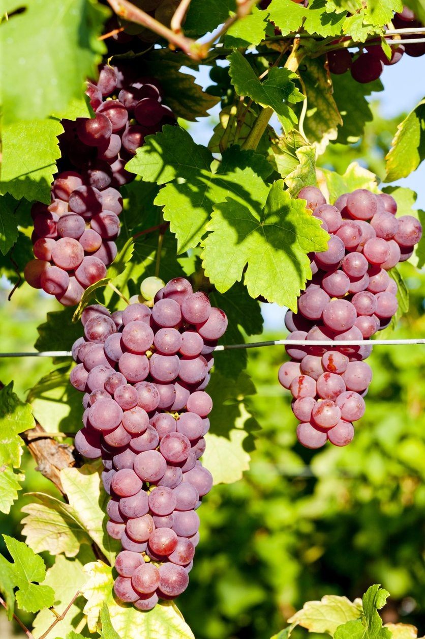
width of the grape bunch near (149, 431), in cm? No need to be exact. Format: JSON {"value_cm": 7}
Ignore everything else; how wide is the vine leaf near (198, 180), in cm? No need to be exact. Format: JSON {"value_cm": 8}
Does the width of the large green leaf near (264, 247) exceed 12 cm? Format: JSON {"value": false}
